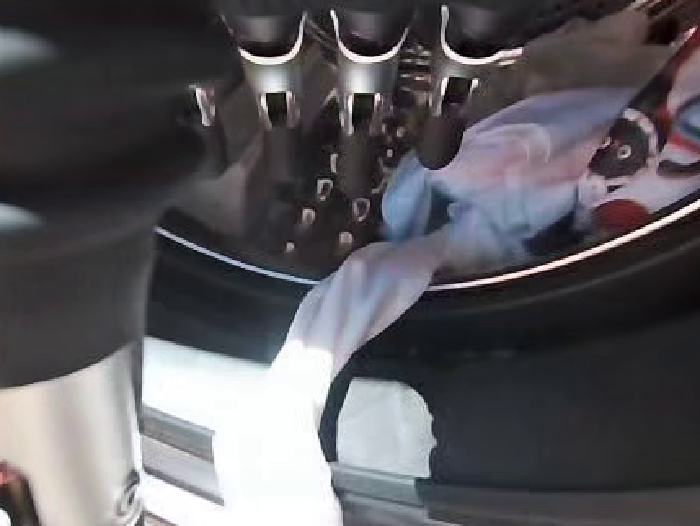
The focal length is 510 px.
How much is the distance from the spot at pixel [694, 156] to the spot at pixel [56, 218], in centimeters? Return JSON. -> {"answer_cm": 30.9}
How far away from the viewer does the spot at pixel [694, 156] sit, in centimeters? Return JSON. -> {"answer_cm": 28.3}
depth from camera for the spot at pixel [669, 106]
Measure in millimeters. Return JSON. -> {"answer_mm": 290}
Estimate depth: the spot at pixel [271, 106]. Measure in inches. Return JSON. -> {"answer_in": 5.9}
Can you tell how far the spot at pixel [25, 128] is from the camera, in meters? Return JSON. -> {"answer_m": 0.048}
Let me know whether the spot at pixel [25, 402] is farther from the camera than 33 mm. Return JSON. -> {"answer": true}
